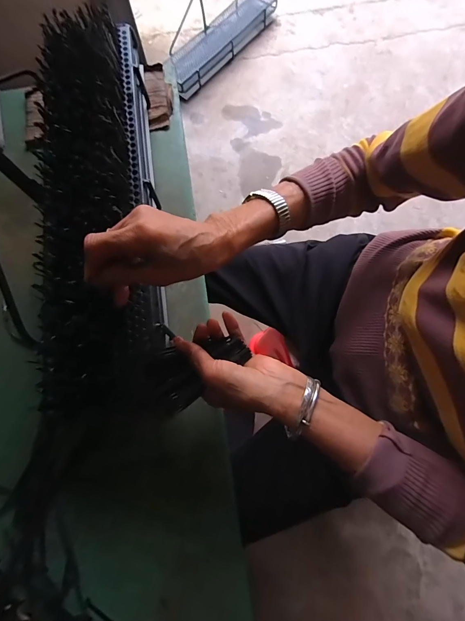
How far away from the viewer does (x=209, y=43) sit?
1372 mm

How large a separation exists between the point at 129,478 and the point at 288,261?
1.362 ft

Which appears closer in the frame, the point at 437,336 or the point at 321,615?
the point at 437,336

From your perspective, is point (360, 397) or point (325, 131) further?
point (325, 131)

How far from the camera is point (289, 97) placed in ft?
4.433

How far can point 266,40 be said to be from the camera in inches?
56.03

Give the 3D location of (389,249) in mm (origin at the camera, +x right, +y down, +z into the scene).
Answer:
(216, -85, 434)

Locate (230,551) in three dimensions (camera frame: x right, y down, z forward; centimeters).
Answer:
(-0.3, 32.4, 42.9)

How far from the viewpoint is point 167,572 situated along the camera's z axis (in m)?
0.406

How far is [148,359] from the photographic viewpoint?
0.354 meters

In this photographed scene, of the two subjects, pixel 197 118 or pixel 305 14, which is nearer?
pixel 197 118

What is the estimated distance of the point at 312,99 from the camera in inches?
52.61

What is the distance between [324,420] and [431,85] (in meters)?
1.709

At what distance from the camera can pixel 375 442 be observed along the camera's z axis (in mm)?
294

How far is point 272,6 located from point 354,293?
5.585 ft

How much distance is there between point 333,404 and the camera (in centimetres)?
30.7

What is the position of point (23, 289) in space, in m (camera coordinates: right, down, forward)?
(-0.318, -0.033, 0.468)

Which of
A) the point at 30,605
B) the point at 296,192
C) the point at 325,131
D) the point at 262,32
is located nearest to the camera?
the point at 296,192

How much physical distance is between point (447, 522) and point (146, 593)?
356 mm

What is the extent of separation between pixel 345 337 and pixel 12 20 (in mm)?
1437

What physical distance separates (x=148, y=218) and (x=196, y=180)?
41.37 inches

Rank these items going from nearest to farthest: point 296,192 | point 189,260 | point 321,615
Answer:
point 189,260, point 296,192, point 321,615

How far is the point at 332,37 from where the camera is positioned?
144.2cm
